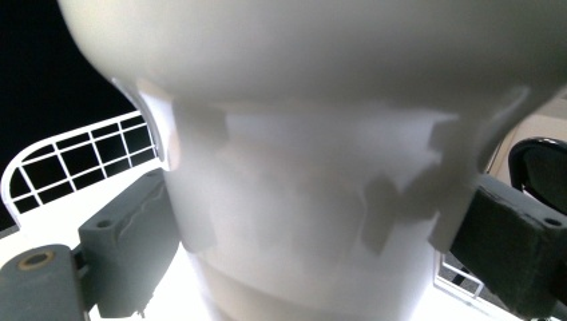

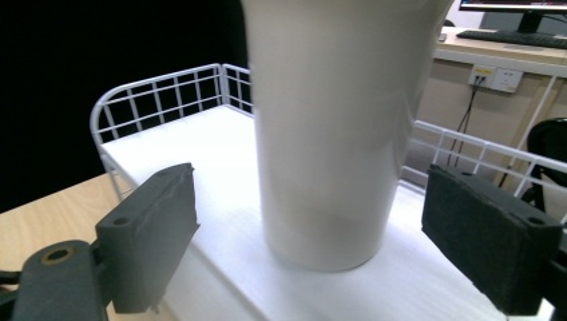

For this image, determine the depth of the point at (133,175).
24.0 centimetres from the camera.
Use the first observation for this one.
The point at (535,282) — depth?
It's roughly 6.6 centimetres from the lens.
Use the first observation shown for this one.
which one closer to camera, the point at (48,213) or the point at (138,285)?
the point at (138,285)
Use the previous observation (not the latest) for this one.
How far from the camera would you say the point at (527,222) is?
It's about 6.5 centimetres away.
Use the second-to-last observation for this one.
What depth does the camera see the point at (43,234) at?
Its depth is about 21.3 centimetres.
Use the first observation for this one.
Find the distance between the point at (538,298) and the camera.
Looks like 6.7 centimetres.
